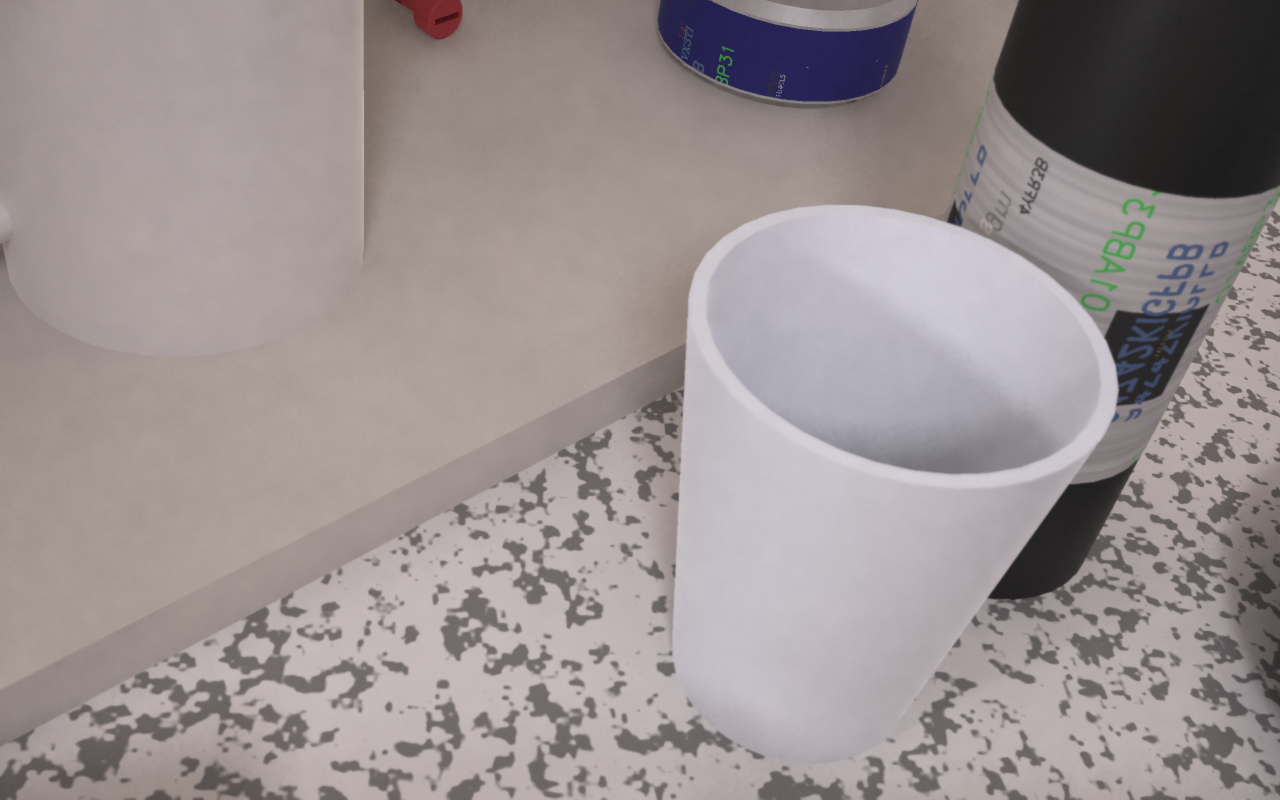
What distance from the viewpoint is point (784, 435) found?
217mm

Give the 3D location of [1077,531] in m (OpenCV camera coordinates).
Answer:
(0.100, 0.030, 0.314)

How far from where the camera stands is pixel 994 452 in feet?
0.896

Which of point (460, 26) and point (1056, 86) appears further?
point (460, 26)

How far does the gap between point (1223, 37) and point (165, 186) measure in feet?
0.689

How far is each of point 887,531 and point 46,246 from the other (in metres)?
0.202

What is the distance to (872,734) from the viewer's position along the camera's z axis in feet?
0.925

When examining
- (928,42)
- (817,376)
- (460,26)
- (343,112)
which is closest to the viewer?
(817,376)

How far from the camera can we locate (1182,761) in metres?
0.298

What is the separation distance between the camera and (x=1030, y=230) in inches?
10.44

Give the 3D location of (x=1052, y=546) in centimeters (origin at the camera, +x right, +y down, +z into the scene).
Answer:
(9.5, 3.4, 31.5)

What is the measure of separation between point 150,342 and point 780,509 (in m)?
0.170

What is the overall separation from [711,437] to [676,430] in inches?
4.67

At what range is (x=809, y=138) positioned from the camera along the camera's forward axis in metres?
0.438

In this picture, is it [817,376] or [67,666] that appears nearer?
[67,666]

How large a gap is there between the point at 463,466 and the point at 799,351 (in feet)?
0.279

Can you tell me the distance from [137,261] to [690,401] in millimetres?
140

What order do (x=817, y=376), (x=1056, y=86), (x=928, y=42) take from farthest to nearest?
(x=928, y=42), (x=817, y=376), (x=1056, y=86)

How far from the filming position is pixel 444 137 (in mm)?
411

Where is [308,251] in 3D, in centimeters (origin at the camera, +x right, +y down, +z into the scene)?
(-7.9, -3.5, 32.6)

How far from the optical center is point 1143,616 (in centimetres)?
32.8

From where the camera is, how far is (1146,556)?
0.343m

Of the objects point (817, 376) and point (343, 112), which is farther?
point (343, 112)
